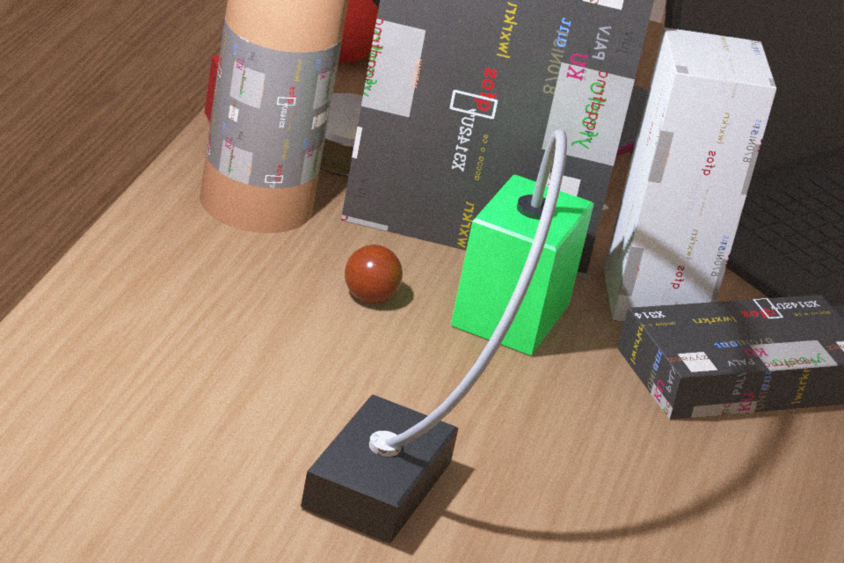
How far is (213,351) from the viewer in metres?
1.641

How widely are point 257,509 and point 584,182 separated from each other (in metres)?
0.415

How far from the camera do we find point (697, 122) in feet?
5.505

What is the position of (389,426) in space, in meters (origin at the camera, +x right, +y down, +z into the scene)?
(-0.021, 0.095, 1.545)

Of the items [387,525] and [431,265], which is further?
[431,265]

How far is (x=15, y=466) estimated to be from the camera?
1.494m

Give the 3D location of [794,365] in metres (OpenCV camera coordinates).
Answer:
(0.267, 0.060, 1.685)

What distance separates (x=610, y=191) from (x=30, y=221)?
1477 millimetres

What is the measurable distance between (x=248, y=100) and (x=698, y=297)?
0.366 meters

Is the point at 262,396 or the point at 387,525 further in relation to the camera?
the point at 262,396

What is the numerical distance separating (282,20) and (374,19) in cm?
33.9

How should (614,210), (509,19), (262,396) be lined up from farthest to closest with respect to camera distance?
(614,210), (509,19), (262,396)

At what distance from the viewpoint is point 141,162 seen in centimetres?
342.7

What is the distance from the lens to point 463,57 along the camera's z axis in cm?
173.4

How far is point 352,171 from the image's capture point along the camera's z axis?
1798 mm

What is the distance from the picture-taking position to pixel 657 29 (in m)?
2.220

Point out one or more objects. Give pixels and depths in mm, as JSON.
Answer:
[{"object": "box", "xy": [737, 354], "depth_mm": 1684}]

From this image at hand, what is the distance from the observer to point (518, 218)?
1.683 m
